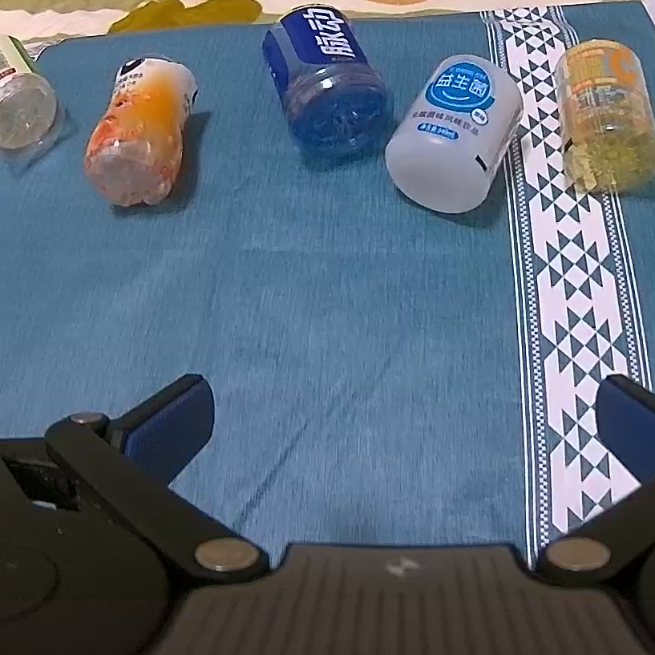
Query: If the camera turned toward the round blue logo and badly overshot, from which edge of the view would the round blue logo leave, right or left?
Result: left
Query: Which half of the frame is the better place to drop a tool that must not touch the round blue logo, right or left?
Result: left
